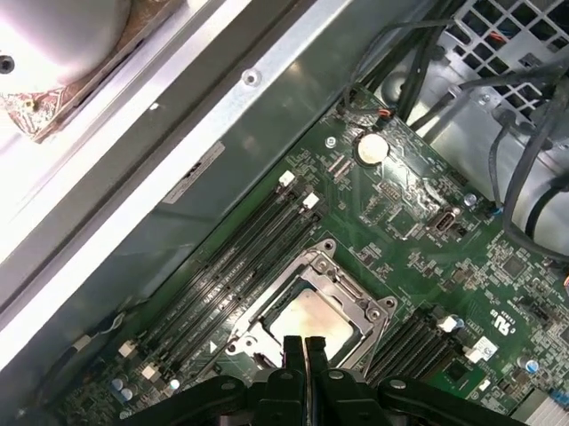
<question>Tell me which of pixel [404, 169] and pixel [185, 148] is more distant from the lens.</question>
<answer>pixel [404, 169]</answer>
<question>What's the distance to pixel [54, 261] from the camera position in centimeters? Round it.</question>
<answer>9 cm</answer>
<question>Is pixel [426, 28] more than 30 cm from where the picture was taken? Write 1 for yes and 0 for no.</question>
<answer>0</answer>
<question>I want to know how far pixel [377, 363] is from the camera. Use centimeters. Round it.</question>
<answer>23 cm</answer>
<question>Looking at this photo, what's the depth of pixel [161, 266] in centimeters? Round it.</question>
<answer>21 cm</answer>
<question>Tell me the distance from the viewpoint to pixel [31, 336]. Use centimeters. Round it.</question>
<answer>9 cm</answer>
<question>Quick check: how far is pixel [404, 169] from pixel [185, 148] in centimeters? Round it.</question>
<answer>18 cm</answer>
